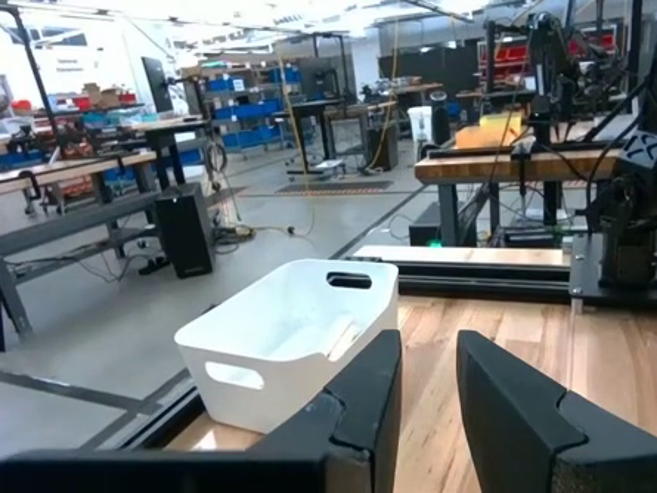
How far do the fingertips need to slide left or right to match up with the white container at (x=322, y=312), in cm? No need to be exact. left 9 centimetres
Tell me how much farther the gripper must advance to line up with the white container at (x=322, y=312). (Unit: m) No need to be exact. approx. 0.40 metres
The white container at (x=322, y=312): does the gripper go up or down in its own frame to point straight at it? down
